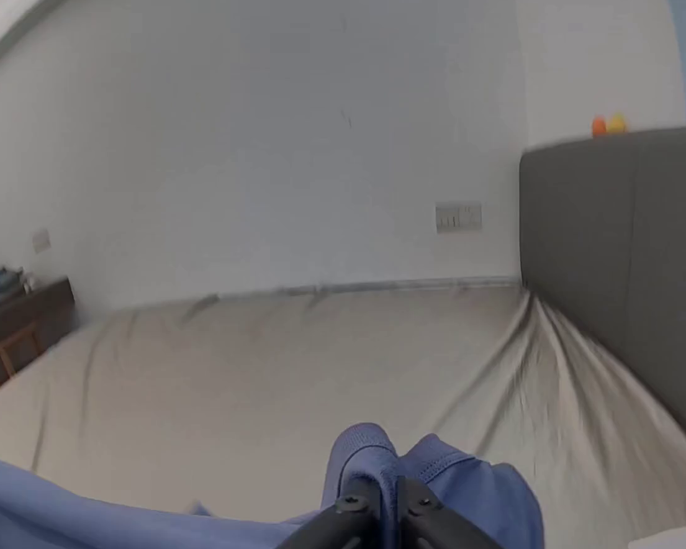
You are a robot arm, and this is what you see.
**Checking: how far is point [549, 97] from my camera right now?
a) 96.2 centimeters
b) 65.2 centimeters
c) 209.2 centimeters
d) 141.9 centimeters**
a)

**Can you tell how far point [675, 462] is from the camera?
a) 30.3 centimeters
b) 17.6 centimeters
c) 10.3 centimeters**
a)

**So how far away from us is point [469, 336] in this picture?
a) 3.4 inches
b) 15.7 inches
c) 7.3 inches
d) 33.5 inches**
d)

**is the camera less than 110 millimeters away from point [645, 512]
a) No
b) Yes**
a)

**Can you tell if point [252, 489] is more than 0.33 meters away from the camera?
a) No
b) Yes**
b)

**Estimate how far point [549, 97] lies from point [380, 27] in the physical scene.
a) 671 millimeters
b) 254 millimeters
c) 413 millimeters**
a)

